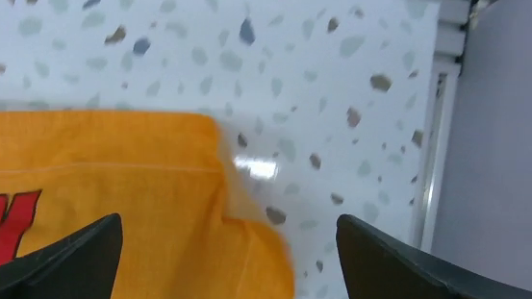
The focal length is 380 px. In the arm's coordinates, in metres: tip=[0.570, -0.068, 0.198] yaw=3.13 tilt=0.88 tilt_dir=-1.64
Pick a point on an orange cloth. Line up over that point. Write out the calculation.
Orange cloth: at (9, 182)
Spot straight below the gripper: (217, 200)
Gap right in the picture ≈ -0.163 m
Gap up in the picture ≈ 0.016 m
Picture right, in the arm's axes = (cos(yaw), sin(yaw)) = (cos(3.13), sin(3.13)) = (-1.000, 0.012)
Picture up, in the arm's axes = (-sin(yaw), cos(yaw)) = (-0.012, -1.000)
Move = gap right * picture right + gap up * picture up = -0.163 * (-1.000, 0.012) + 0.016 * (-0.012, -1.000) = (0.163, -0.018) m
Target = tip + move = (0.570, -0.068) + (0.163, -0.018) = (0.733, -0.086) m
Distance to move = sqrt(0.163^2 + (-0.018)^2) = 0.164 m
Lined up to begin with (within 0.02 m)? 0.164 >= 0.02, so no
